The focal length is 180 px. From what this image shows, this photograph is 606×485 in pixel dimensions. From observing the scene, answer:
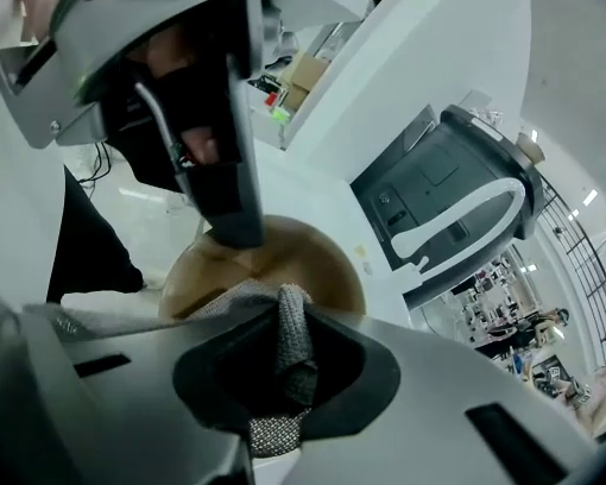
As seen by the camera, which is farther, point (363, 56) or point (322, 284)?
point (363, 56)

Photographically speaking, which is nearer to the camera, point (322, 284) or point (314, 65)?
point (322, 284)

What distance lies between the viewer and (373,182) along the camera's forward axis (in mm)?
795

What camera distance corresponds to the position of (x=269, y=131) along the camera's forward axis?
69.3 cm

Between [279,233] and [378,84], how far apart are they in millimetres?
565

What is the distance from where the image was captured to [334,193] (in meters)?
0.610

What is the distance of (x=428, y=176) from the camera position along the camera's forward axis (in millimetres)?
579

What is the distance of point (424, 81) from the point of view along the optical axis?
37.0 cm

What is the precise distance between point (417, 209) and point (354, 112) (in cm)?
41.5

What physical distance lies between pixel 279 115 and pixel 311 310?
0.824 m

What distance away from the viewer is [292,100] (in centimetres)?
122.9

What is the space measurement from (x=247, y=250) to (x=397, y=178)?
2.541 feet

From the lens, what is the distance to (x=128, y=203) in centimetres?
80.6

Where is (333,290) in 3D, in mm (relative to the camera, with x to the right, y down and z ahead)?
(19, 31, 114)

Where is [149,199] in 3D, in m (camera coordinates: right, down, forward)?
(-0.967, -0.247, 0.884)

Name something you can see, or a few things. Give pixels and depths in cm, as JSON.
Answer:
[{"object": "grey woven cloth", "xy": [291, 327], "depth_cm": 9.1}]

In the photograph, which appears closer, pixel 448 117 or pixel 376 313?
pixel 376 313

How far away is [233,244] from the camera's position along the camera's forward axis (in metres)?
0.106
